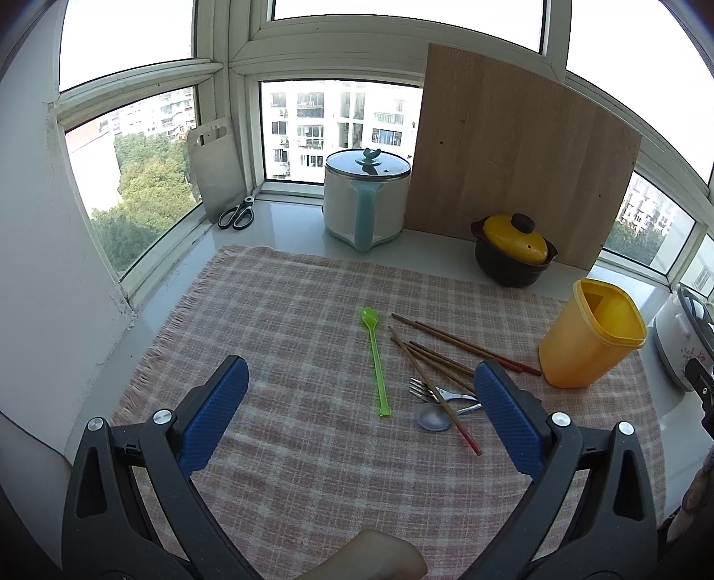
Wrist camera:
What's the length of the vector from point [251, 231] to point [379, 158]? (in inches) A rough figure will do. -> ~12 in
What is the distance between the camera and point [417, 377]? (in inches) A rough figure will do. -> ~13 in
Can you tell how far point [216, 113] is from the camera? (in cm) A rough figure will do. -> ~50 cm
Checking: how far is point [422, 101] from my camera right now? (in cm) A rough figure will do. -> ~43 cm
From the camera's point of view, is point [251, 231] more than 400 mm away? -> yes
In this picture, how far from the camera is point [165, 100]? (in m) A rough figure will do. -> ~0.37 m
